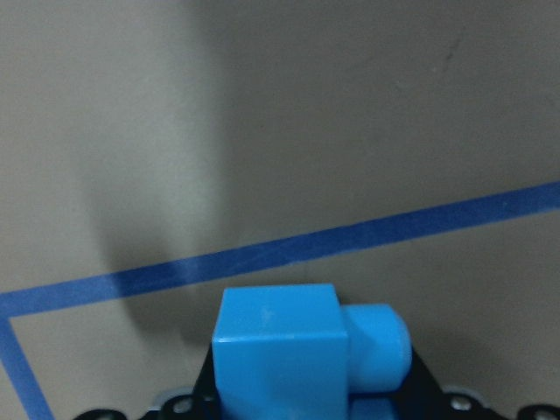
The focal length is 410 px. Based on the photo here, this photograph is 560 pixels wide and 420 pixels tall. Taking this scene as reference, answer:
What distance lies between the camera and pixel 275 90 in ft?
0.418

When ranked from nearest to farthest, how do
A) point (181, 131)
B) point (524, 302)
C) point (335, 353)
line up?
point (335, 353) → point (181, 131) → point (524, 302)

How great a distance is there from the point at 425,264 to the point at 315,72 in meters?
0.077

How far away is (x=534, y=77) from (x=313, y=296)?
3.87 inches

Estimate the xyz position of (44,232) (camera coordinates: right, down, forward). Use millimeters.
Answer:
(-82, 7, 140)

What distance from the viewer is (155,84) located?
0.127 m

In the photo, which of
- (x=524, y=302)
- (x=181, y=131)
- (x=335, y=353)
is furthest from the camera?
(x=524, y=302)

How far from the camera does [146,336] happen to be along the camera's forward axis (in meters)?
0.152

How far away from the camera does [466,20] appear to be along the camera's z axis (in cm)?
12.3

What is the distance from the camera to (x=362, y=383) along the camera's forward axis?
115 millimetres

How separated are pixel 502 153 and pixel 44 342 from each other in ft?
0.585

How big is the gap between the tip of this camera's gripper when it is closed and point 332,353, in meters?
0.055

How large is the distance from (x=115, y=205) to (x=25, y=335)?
65mm

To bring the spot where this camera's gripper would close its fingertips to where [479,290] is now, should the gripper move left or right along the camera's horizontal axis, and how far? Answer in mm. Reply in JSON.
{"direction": "right", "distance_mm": 60}

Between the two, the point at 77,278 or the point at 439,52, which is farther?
the point at 77,278

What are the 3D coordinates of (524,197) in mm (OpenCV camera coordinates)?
(83, -5, 139)

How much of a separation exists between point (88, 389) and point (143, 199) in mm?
83

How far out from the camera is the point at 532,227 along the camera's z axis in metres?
0.143

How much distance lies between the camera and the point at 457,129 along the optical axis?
0.132 metres

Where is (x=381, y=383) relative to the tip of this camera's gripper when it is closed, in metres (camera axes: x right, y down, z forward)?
(0.016, -0.009, -0.045)

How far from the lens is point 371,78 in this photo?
0.127 metres

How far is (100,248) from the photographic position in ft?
0.466

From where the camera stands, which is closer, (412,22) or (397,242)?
(412,22)

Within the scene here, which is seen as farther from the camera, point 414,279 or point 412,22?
point 414,279

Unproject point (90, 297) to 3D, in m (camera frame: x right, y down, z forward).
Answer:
(-0.070, 0.031, 0.148)

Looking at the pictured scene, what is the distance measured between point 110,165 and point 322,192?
71 millimetres
